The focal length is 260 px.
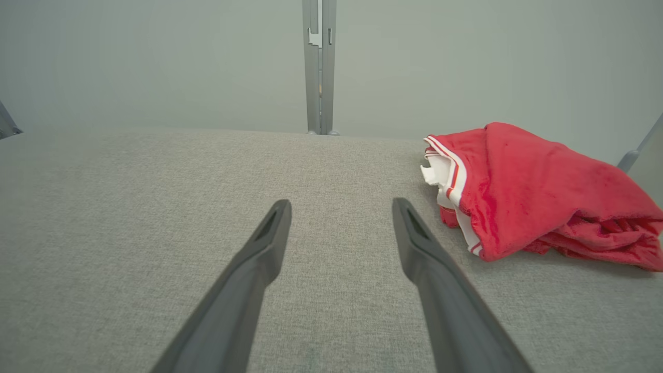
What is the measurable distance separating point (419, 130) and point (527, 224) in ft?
1.932

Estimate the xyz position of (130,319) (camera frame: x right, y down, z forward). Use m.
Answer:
(-0.144, 0.095, 0.175)

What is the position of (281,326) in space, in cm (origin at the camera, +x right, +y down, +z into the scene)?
(-3.5, 9.7, 17.5)

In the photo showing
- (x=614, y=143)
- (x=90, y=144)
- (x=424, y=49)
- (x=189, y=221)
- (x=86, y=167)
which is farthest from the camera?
(x=614, y=143)

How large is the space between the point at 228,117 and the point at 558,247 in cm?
77.4

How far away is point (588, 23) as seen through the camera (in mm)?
576

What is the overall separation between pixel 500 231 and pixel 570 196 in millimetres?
70

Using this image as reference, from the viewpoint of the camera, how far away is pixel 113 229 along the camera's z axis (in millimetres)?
238

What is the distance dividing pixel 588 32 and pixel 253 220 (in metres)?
0.878

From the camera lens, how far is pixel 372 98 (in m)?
0.706

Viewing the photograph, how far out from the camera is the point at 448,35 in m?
0.612

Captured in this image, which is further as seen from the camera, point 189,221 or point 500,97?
point 500,97

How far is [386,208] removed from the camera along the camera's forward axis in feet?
0.887

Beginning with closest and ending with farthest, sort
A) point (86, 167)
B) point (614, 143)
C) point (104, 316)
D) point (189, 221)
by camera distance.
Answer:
point (104, 316) → point (189, 221) → point (86, 167) → point (614, 143)

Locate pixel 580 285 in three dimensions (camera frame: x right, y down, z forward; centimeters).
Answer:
(20.9, 8.5, 20.7)

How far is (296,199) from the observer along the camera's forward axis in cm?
27.7

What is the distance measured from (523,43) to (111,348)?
890 mm

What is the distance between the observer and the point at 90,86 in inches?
27.68

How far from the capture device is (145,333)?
6.63 inches

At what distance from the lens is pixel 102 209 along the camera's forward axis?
26.0 cm

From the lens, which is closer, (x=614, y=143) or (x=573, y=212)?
(x=573, y=212)

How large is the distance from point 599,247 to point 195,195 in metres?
0.385

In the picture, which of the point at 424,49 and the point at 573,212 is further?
the point at 424,49
